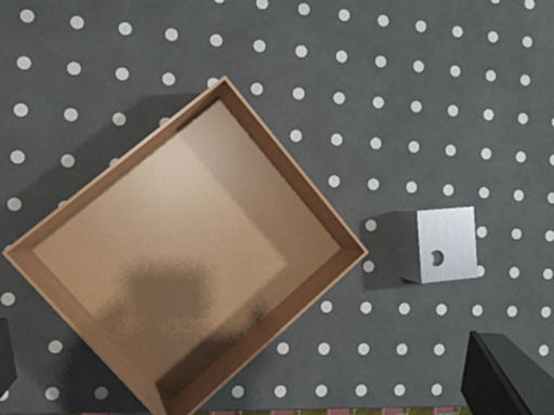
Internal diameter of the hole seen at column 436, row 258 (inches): 0.6
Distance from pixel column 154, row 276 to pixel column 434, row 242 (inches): 10.9
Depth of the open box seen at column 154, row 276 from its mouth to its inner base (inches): 2.5
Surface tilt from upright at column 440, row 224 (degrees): 90
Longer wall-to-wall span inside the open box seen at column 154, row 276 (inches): 9.0
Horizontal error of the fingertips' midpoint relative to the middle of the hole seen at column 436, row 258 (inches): 9.5
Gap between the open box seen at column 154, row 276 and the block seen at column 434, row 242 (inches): 2.3
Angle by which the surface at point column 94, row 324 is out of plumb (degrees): 1
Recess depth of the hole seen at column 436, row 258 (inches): 0.3
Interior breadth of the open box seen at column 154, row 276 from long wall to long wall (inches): 7.9
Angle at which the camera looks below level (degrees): 78
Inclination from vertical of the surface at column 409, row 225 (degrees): 0
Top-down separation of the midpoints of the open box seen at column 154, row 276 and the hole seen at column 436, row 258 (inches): 9.2
